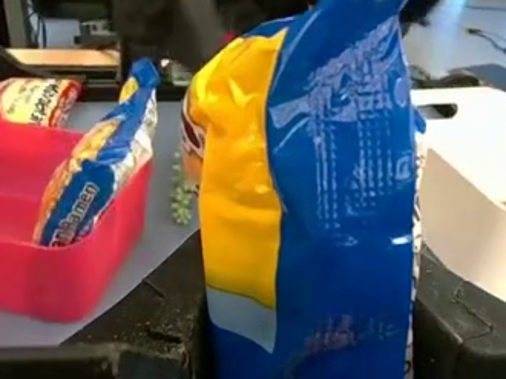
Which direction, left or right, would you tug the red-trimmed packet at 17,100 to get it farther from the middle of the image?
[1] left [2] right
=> 1
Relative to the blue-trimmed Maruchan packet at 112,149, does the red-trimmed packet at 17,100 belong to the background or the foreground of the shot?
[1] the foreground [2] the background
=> 2
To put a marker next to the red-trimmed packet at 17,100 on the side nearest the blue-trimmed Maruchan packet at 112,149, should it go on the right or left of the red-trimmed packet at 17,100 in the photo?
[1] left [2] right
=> 2
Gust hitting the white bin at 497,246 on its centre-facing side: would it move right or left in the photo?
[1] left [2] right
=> 2
